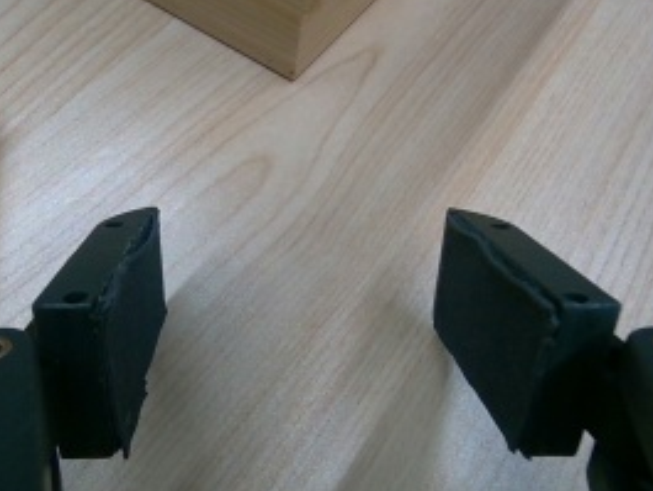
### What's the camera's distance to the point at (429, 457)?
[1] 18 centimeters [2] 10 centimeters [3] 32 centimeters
2

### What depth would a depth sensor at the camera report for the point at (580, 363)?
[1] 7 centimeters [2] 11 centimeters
1

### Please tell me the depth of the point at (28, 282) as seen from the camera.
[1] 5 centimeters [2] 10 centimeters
2

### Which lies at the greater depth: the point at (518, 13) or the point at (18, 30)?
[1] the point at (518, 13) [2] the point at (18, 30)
1

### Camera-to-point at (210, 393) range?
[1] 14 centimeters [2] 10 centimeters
2

